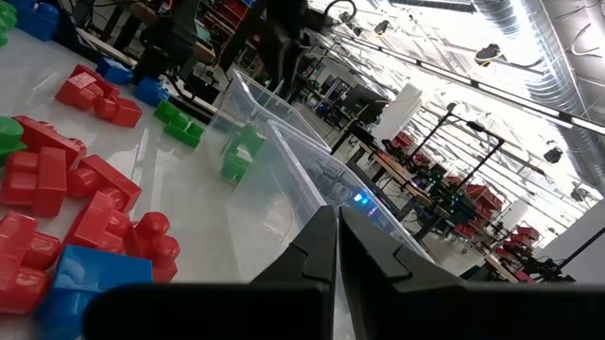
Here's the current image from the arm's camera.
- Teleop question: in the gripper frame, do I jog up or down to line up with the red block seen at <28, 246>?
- down
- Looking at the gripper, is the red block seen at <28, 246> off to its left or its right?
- left
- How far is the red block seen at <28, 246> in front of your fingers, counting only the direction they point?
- around 3.0 in
